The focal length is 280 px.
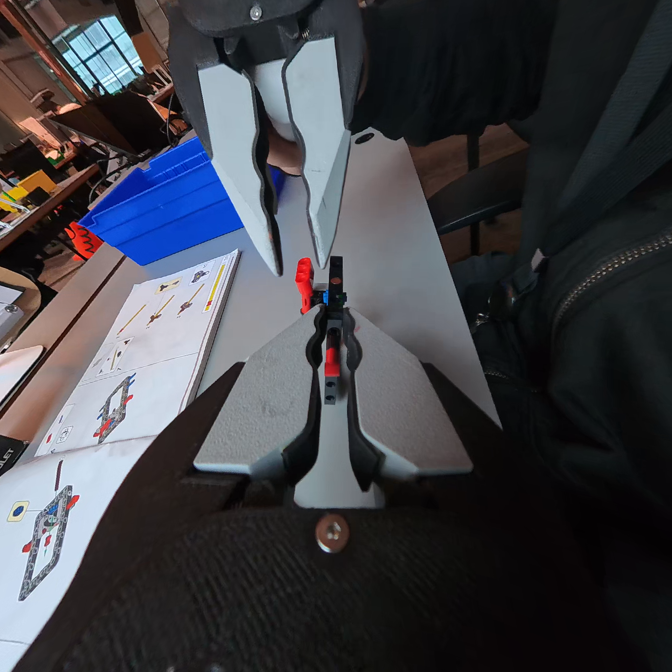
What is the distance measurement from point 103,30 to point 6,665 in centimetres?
806.9

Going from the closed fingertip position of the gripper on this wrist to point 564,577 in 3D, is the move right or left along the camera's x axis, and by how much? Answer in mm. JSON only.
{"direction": "right", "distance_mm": 39}

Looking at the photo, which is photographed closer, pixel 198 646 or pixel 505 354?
pixel 198 646

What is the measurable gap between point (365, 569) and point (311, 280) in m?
0.127

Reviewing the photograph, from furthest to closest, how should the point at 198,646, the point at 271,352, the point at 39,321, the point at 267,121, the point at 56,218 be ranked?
1. the point at 56,218
2. the point at 39,321
3. the point at 267,121
4. the point at 271,352
5. the point at 198,646

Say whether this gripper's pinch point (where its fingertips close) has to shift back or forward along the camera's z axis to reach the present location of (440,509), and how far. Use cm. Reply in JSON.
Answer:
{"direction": "back", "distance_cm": 9.5}

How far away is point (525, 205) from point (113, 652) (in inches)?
11.13

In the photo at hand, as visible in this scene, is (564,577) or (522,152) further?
(522,152)

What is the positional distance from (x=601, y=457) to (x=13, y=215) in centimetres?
229.9

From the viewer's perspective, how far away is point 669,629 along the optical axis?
0.093 m

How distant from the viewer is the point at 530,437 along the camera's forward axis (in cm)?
16.9

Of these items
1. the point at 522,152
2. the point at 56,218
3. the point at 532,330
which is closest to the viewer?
the point at 532,330

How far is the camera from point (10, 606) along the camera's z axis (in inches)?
7.85

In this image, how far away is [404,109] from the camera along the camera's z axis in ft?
0.798

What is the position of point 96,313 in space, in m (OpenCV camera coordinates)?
(-0.395, -0.037, 0.464)

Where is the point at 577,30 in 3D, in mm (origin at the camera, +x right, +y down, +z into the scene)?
(126, -159, 147)

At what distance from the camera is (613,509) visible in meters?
0.137

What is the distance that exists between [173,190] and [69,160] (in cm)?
515.3

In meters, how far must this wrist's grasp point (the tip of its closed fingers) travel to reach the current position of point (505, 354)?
0.148

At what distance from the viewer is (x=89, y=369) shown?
14.01 inches

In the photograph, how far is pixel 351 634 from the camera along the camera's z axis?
0.130 ft

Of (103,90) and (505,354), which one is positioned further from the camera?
(103,90)

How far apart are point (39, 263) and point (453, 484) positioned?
261.3cm

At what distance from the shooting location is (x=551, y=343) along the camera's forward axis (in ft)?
0.565

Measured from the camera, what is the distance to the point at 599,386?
5.64 inches

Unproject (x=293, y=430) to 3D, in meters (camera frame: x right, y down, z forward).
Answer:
(-0.011, 0.024, 0.072)

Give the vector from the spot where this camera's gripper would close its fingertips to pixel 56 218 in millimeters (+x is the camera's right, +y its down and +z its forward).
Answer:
(-1627, -669, 1489)
